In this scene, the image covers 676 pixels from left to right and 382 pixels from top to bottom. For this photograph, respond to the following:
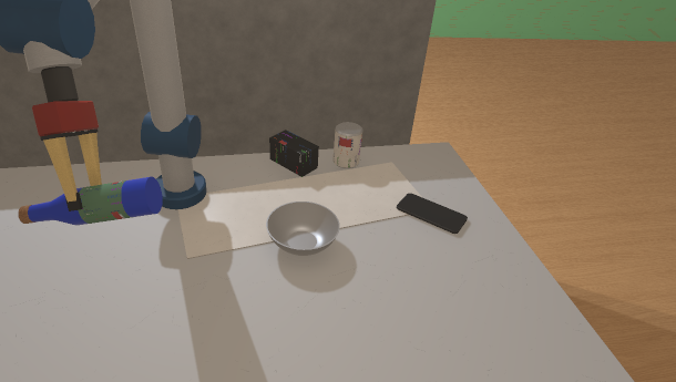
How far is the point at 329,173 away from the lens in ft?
4.334

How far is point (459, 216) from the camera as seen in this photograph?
120.1 cm

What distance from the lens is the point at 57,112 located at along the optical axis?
679mm

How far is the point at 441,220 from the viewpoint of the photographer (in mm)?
1182

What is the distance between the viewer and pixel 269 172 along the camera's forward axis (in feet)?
4.296

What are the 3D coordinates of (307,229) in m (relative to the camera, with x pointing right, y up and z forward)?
(-0.072, -0.090, 1.122)

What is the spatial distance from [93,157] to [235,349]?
0.415 meters

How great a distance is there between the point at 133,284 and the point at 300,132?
2.954 feet

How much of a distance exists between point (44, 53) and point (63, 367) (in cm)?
52.1

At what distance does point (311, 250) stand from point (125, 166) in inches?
24.47

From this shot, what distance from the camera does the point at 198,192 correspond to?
3.799 ft

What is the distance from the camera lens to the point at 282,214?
1.110 meters

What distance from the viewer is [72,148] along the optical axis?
1556 millimetres

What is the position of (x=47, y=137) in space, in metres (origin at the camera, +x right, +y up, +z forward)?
(-0.428, 0.078, 0.679)

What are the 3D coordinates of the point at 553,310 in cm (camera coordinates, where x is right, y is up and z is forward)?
(42.0, -23.5, 100.4)

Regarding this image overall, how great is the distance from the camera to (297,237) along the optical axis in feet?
3.609
